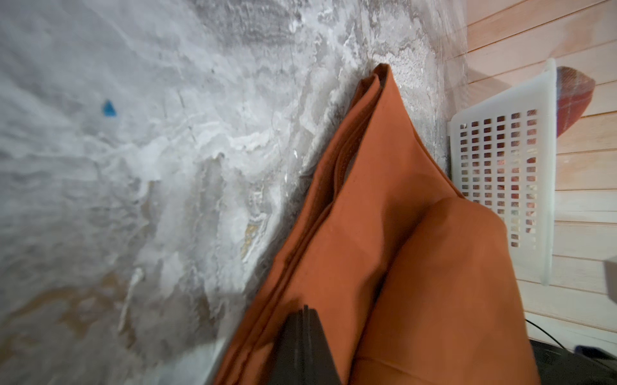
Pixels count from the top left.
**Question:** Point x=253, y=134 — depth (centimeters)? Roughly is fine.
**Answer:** Approximately 9 cm.

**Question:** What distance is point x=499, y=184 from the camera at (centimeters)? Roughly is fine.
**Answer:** I'd estimate 29 cm.

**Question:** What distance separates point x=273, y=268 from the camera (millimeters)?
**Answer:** It's about 90 mm away.

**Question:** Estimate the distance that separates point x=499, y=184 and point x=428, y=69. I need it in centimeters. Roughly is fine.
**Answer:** roughly 17 cm

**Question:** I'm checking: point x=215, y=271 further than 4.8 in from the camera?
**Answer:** No.

